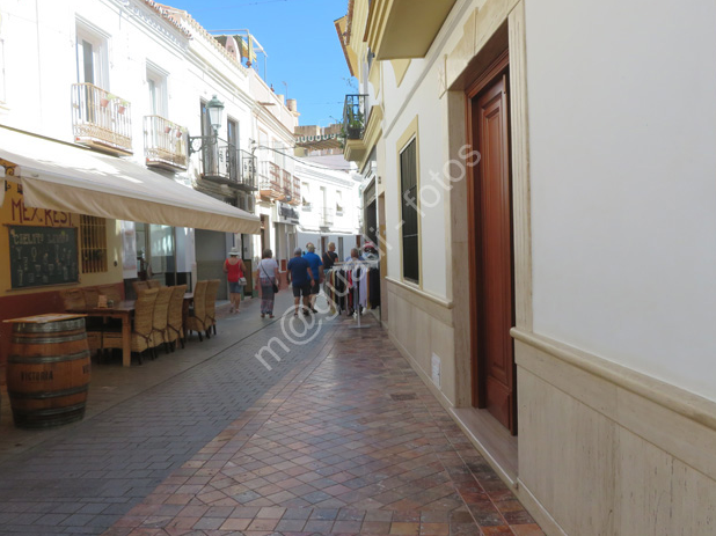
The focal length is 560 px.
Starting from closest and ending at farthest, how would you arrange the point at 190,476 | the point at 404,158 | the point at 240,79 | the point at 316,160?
the point at 190,476
the point at 404,158
the point at 240,79
the point at 316,160

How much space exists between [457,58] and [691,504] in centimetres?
369

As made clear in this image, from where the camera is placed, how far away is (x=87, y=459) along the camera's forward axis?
4.20 m

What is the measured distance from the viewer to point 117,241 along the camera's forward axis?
11.3 meters

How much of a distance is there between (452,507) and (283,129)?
23.8m

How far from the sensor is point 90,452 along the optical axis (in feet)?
14.3

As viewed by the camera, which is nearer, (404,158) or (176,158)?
(404,158)

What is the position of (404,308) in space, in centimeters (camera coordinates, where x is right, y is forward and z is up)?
(63, 756, -54)

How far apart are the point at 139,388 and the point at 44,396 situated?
1.69 meters

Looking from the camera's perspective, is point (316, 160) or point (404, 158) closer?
point (404, 158)

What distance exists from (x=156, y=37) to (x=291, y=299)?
904 centimetres

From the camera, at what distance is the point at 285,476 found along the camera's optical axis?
12.2ft

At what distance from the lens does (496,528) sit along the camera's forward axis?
114 inches

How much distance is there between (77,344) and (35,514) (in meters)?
2.01

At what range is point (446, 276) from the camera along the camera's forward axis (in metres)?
4.99

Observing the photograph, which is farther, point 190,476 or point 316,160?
point 316,160

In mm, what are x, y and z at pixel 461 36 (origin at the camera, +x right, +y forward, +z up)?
(814, 4398, 1817)

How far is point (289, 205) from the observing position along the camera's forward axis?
26306mm

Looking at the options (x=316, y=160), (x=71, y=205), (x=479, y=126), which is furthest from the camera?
(x=316, y=160)

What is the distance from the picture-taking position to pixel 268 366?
7.67 meters

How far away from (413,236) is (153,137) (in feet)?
28.0

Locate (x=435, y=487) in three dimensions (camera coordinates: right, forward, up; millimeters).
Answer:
(471, 3434, -1342)

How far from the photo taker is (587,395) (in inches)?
91.3
